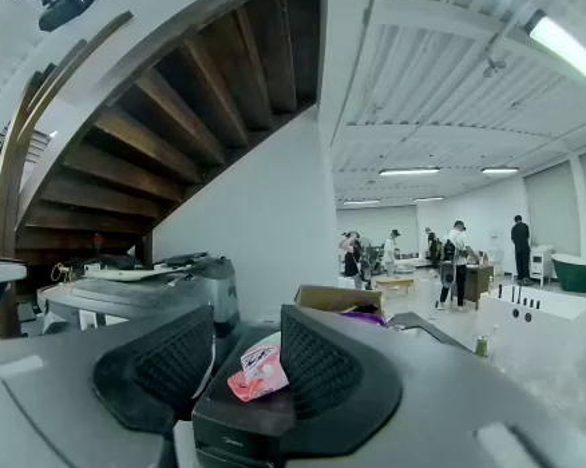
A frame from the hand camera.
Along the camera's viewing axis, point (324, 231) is 1.84 m out.
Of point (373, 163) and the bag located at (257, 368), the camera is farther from point (373, 163).
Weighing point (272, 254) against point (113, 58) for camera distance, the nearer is point (113, 58).
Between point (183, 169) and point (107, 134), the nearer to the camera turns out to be point (107, 134).
